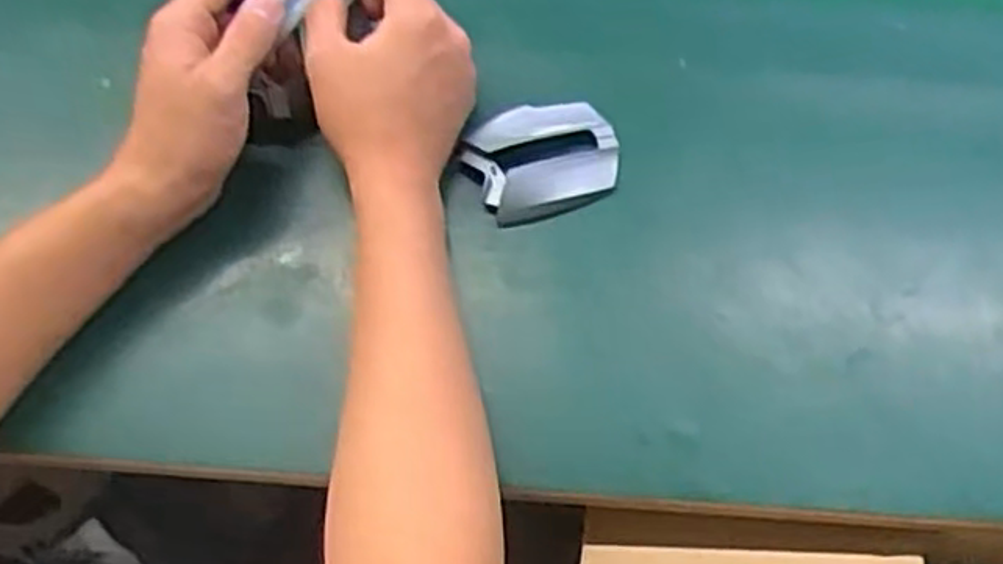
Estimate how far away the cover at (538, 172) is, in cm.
53.8
